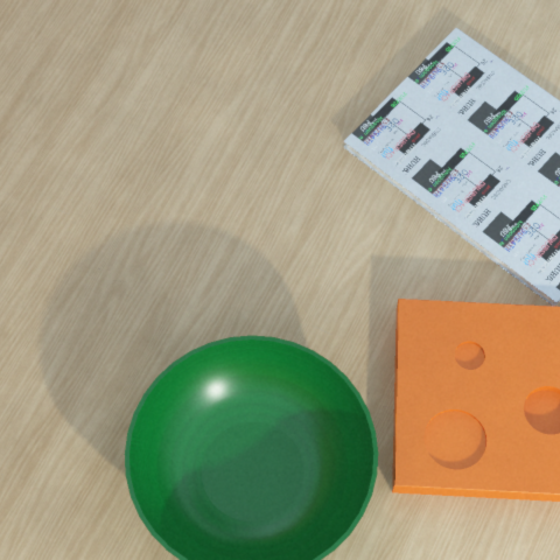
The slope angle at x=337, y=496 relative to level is 44°.
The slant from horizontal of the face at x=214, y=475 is 0°.
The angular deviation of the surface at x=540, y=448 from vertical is 90°.
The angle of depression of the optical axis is 66°.
